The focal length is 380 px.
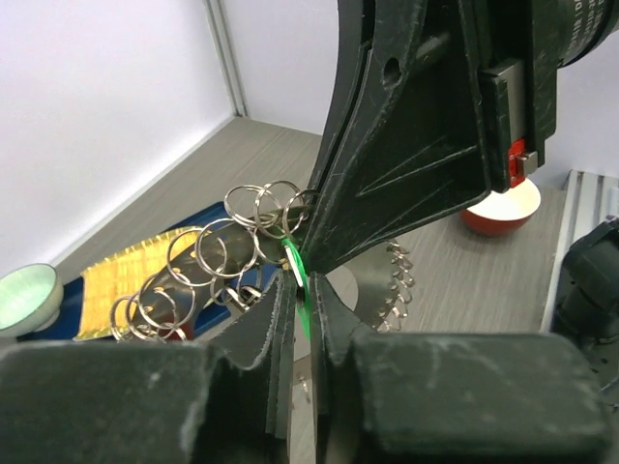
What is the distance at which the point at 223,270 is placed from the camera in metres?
0.144

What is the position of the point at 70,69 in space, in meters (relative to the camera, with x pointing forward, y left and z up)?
(0.595, 0.381, 0.261)

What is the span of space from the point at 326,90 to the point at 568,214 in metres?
0.502

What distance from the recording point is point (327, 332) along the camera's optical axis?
0.087m

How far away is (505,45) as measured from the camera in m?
0.122

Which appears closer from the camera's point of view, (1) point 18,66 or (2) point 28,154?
(1) point 18,66

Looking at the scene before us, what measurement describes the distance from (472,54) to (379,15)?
31 millimetres

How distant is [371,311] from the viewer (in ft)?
0.638

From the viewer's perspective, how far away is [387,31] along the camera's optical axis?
11.5 centimetres

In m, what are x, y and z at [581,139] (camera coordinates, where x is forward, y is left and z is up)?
(0.615, -0.444, 0.155)

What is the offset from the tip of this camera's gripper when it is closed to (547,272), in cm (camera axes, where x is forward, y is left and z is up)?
(37.3, -33.3, -3.5)

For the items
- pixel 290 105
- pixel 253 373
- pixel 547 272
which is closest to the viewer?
pixel 253 373

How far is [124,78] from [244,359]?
752 mm

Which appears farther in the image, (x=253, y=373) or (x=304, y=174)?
(x=304, y=174)

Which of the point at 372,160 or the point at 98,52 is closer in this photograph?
the point at 372,160

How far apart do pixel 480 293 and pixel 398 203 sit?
1.369 feet

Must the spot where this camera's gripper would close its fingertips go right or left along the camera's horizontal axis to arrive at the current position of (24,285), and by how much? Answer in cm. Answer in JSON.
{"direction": "left", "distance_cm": 41.7}

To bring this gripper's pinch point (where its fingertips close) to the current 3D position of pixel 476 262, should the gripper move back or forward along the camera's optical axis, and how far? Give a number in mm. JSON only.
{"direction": "forward", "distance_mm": 397}

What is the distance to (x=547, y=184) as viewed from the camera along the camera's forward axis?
69.4 cm

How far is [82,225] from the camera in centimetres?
68.8

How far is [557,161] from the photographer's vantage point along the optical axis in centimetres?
65.8

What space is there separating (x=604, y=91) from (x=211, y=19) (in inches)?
28.60

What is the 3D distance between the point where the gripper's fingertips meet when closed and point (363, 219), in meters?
0.034

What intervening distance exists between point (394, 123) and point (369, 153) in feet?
0.044

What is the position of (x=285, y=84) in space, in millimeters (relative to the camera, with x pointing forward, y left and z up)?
(836, 54, 330)

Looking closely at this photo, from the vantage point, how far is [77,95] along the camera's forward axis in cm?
61.8

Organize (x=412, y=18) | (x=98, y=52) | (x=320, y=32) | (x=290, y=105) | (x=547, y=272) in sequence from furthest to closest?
(x=290, y=105)
(x=320, y=32)
(x=98, y=52)
(x=547, y=272)
(x=412, y=18)
